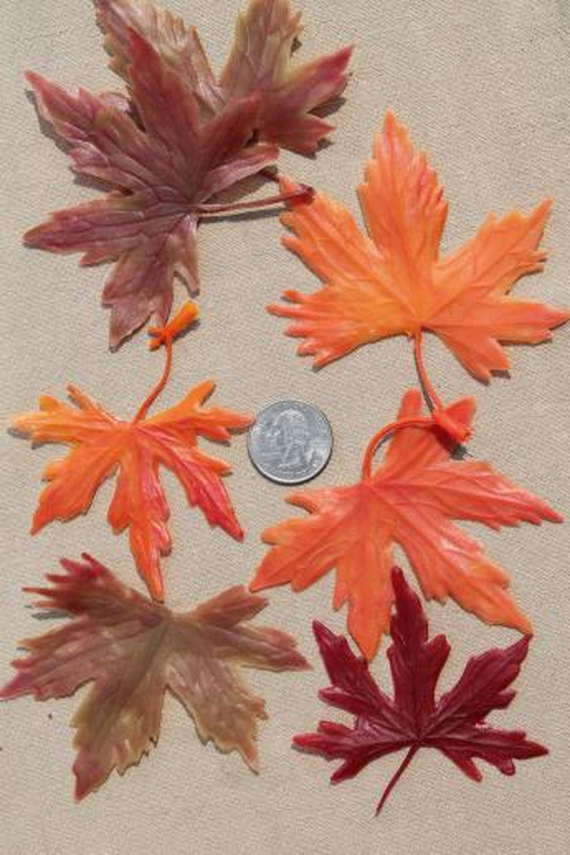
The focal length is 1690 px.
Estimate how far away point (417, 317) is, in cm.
47.5
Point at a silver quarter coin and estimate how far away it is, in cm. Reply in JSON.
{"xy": [289, 443], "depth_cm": 48.0}
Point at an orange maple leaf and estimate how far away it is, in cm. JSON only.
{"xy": [407, 525], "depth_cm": 47.1}
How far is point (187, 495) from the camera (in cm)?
48.1
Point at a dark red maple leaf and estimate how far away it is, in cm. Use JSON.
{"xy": [144, 182], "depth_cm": 47.9}
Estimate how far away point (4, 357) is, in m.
0.49
